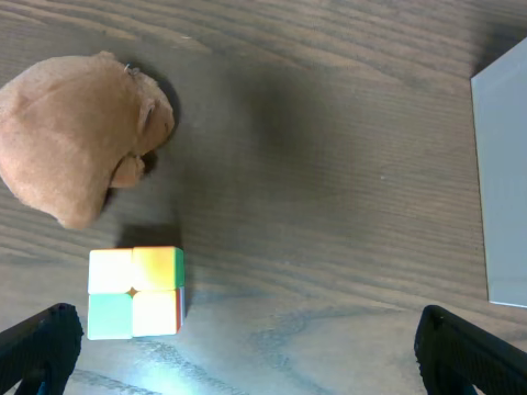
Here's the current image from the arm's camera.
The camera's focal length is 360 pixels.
[INFO] depth at the small coloured puzzle cube at [136, 274] (m): 0.202
[INFO] the brown plush toy at [68, 125] width, estimated (m): 0.097
